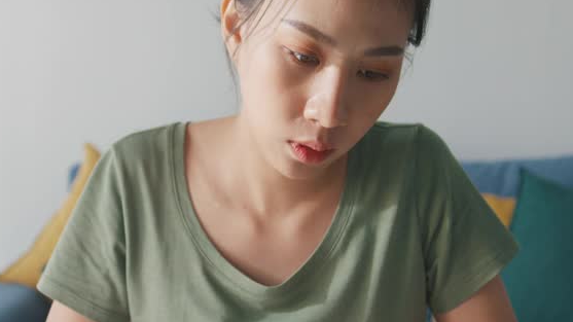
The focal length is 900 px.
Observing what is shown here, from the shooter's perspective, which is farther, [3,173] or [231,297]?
[3,173]

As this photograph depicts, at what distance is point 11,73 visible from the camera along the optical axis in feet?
9.31

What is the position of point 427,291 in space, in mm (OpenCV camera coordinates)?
(173, 162, 1121)

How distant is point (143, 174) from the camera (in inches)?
43.4

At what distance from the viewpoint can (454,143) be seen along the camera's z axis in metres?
2.86

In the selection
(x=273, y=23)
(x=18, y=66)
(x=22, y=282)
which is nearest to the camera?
(x=273, y=23)

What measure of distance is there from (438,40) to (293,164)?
1.91 metres

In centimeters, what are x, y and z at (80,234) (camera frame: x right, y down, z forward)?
(-25, 9, 108)

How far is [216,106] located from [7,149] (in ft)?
2.26

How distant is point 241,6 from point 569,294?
142 centimetres

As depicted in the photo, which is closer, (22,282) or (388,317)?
(388,317)

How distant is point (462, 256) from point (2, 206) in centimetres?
210

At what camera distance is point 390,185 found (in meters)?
1.12

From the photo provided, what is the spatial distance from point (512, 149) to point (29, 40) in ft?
5.09

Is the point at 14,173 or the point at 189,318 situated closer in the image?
the point at 189,318

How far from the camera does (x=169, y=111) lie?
2.86m

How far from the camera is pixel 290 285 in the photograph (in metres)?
1.05

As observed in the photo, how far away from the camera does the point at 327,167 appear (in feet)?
3.78

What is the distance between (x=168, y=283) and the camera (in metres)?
1.07

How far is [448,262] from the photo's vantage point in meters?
1.09

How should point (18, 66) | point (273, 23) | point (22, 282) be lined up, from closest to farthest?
point (273, 23), point (22, 282), point (18, 66)

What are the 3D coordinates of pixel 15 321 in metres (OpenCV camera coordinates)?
(-0.63, 0.37, 2.05)

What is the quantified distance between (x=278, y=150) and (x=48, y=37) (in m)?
2.02
